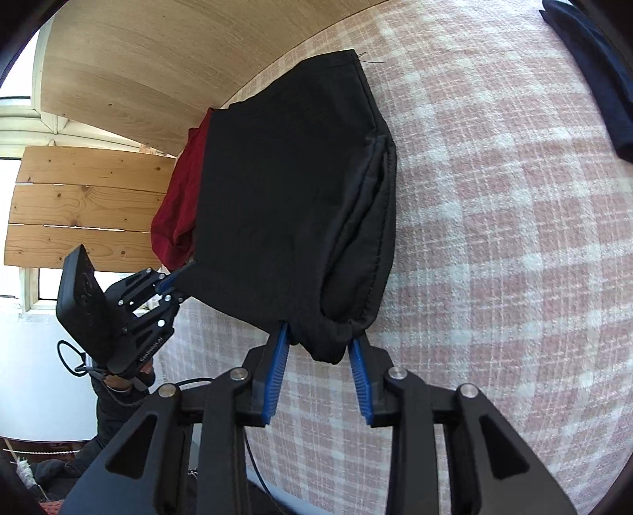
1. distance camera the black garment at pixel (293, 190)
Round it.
approximately 18 centimetres
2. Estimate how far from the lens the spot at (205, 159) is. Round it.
approximately 24 centimetres
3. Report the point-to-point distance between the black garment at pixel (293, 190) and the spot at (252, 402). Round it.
approximately 15 centimetres
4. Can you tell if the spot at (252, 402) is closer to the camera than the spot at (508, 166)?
yes
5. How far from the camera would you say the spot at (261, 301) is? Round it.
approximately 17 centimetres
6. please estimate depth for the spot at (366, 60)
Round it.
approximately 15 centimetres
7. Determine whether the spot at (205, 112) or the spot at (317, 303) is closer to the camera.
the spot at (317, 303)
